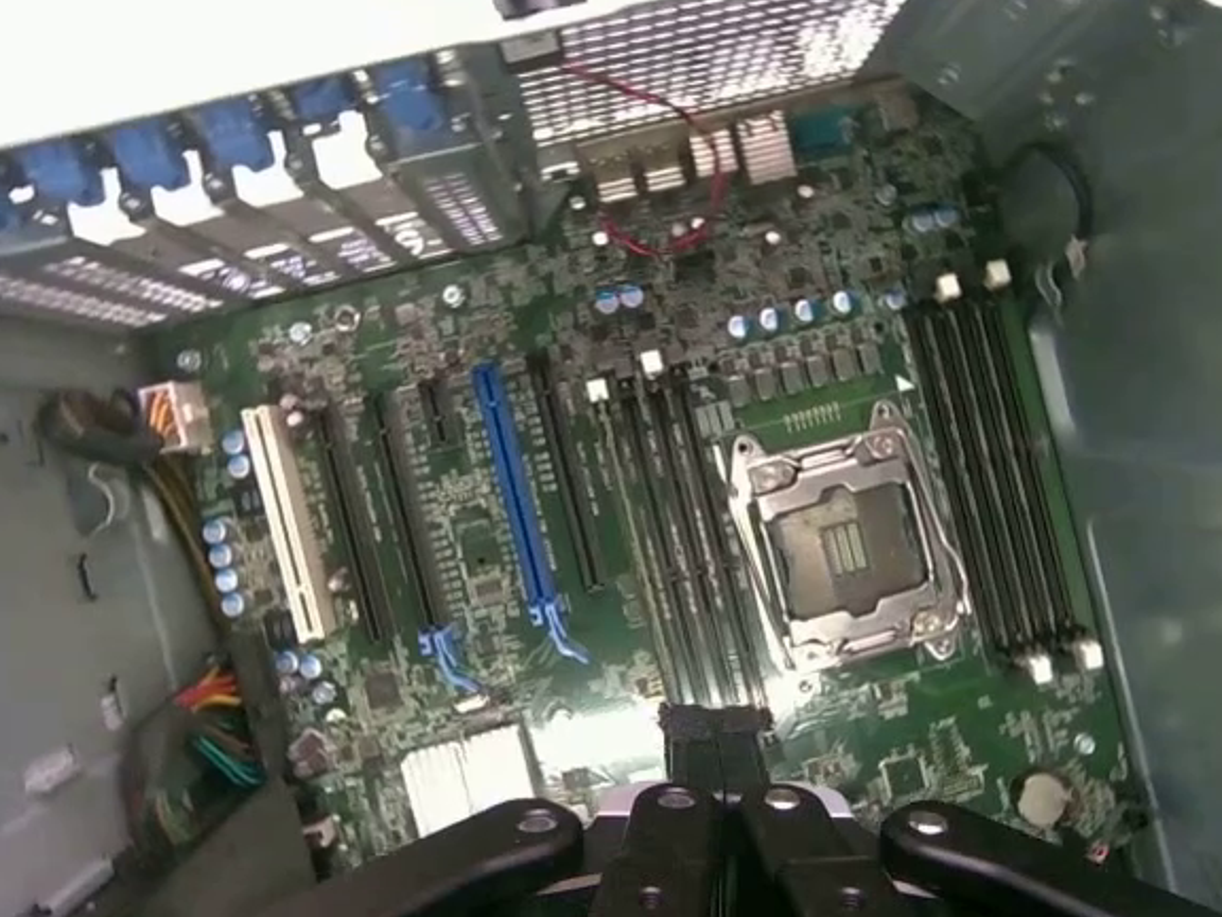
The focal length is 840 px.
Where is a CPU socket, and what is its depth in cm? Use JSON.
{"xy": [858, 574], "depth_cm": 32.1}
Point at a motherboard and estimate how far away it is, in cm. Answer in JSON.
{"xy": [567, 482], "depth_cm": 30.9}
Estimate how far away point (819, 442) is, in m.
0.32
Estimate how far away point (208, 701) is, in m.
0.27
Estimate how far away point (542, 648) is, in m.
0.32
